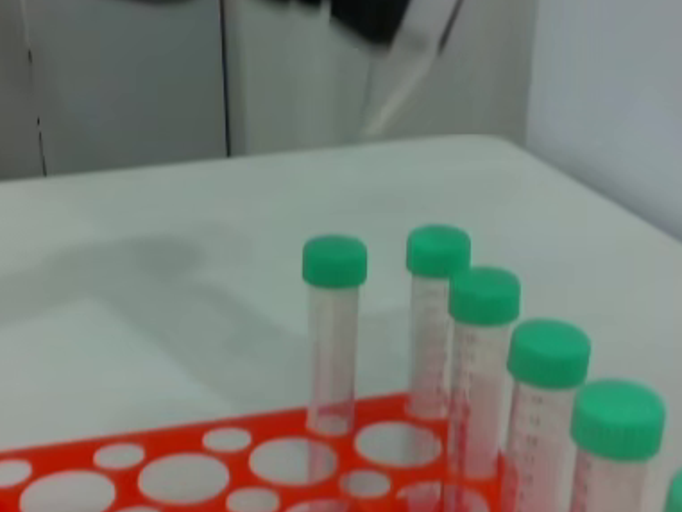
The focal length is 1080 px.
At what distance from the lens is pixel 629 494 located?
0.265 m

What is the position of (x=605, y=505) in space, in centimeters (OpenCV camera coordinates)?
(6.4, 6.1, 26.7)

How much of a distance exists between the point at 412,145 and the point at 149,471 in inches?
18.73

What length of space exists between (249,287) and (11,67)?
140.5 cm

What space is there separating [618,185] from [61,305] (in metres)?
0.386

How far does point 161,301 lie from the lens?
1.938 ft

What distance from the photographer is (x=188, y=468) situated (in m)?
0.434

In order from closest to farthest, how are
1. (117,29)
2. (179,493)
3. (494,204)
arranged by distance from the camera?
(179,493) < (494,204) < (117,29)

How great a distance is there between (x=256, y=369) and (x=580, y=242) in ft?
0.828

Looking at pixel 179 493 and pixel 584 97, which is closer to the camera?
pixel 179 493

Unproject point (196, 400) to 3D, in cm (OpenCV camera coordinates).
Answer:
(-6.7, 6.7, 49.7)

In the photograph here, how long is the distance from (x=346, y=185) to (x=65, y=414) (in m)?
0.336

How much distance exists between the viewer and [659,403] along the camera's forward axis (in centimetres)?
26.2

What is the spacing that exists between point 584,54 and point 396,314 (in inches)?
11.29

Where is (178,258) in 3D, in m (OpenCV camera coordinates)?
(-0.097, 0.002, 0.642)

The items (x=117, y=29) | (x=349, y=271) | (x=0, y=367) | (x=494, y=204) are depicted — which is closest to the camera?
(x=349, y=271)

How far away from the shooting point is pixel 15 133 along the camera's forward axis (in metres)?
1.922

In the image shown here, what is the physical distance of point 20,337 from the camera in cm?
54.6

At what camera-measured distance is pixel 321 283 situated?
1.087ft

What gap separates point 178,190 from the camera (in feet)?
2.451

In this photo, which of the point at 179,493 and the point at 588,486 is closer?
the point at 588,486

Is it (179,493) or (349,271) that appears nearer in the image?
(349,271)

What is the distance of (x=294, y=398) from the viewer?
0.502m
